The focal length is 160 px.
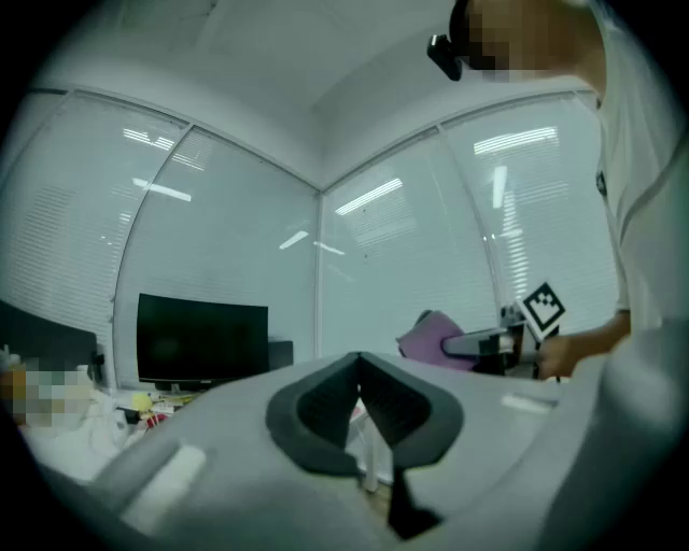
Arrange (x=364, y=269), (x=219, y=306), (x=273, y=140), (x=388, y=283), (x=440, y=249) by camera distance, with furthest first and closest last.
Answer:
(x=273, y=140) > (x=364, y=269) > (x=388, y=283) > (x=440, y=249) > (x=219, y=306)

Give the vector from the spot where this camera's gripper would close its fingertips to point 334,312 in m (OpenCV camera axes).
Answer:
(-0.141, 0.240, 1.107)

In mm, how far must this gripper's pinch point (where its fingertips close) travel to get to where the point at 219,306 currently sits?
877

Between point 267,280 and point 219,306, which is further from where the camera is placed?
point 267,280

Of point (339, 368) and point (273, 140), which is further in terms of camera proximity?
point (273, 140)

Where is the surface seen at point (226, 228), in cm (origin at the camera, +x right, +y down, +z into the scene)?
(-81.7, -29.9, 88.9)

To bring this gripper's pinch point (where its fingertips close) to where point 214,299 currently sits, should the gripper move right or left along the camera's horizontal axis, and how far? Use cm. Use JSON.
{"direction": "left", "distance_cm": 81.6}

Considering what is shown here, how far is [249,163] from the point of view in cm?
103.6

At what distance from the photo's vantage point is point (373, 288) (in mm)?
1043

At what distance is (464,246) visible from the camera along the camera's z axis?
0.741 meters

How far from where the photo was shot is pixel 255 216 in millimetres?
1058

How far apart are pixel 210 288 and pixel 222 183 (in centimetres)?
73.2

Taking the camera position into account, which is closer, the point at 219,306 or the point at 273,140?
the point at 219,306

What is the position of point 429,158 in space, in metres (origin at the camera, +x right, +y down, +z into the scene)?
(0.536, -0.805, 0.926)

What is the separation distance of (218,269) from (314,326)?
83.9 cm

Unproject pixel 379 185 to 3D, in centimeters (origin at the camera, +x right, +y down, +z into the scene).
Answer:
(21.4, -68.7, 115.5)

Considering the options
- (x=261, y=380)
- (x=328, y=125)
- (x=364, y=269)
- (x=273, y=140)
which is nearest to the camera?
(x=261, y=380)

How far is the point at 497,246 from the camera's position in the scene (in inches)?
24.80

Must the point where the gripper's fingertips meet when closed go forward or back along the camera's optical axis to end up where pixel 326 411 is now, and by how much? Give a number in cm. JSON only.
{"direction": "back", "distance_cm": 4.1}

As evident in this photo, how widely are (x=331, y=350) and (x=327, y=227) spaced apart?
104.9cm

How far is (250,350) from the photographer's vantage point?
2.424 feet

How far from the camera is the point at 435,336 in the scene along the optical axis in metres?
0.240

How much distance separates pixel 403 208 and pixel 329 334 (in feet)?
3.458

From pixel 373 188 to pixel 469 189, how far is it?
0.699 metres

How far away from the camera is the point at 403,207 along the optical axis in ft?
3.290

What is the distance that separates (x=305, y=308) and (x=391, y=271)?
2.453 ft

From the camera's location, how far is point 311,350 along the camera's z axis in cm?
124.5
